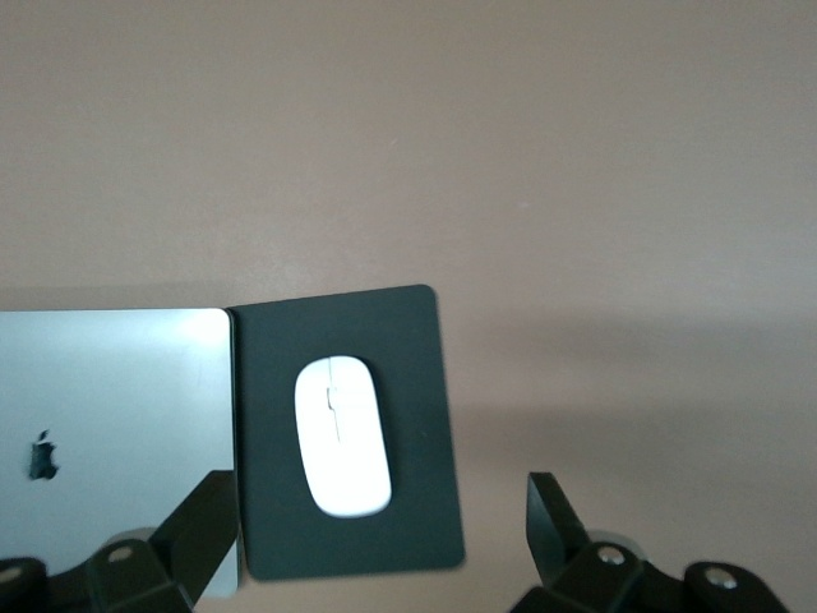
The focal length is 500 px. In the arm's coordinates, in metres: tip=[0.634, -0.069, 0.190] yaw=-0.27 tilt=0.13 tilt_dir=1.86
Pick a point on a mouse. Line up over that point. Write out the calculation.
Mouse: at (345, 459)
Spot straight below the gripper: (417, 403)
Error right in the picture ≈ -0.050 m
Error up in the picture ≈ -0.037 m
Picture right, in the arm's axes = (cos(yaw), sin(yaw)) = (cos(-0.27), sin(-0.27)) = (0.964, -0.267)
Picture up, in the arm's axes = (-sin(yaw), cos(yaw)) = (0.267, 0.964)
Move = error right × picture right + error up × picture up = -0.050 × (0.964, -0.267) + (-0.037) × (0.267, 0.964) = (-0.058, -0.022) m
Goal = tip + move = (0.634, -0.069) + (-0.058, -0.022) = (0.576, -0.091) m
Distance to move = √((-0.058)² + (-0.022)²) = 0.062 m
Lined up before the move (within 0.02 m)? 0.062 ≥ 0.02, so no
